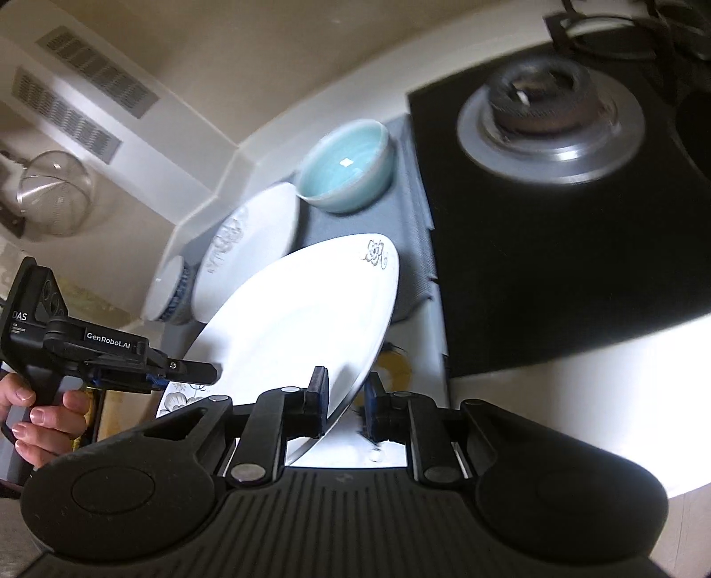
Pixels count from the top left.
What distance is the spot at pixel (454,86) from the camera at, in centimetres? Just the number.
35.2

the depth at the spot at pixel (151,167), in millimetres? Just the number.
495

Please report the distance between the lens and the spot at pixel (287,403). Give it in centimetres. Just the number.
9.4

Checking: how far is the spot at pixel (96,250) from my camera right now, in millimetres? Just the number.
471

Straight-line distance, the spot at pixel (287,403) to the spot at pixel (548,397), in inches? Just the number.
6.3

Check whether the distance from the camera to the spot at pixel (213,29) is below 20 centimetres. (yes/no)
no

